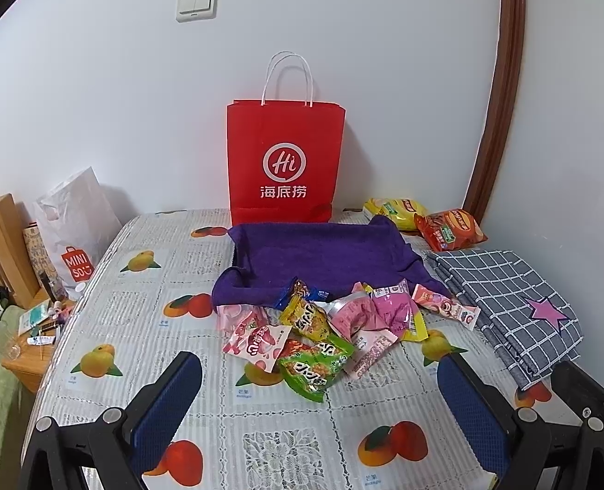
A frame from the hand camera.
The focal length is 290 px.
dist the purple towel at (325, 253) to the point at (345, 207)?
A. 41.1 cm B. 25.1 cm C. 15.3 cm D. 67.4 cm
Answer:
B. 25.1 cm
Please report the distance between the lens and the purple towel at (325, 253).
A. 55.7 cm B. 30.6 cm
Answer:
A. 55.7 cm
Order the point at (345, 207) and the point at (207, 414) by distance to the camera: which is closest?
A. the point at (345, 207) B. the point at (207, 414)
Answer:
B. the point at (207, 414)
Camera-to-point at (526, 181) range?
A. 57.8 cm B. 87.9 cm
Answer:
A. 57.8 cm
